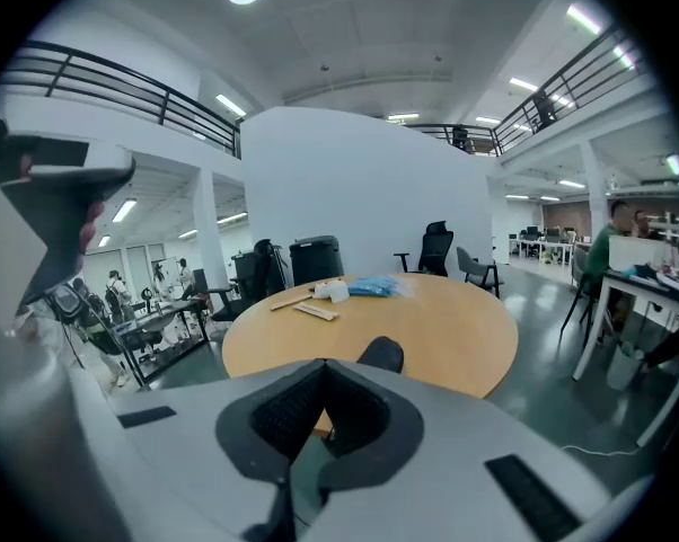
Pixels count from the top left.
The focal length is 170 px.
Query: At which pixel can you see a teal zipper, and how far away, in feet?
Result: Can't see any teal zipper
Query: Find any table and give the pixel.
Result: 432,323
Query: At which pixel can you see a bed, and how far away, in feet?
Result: Bed not visible
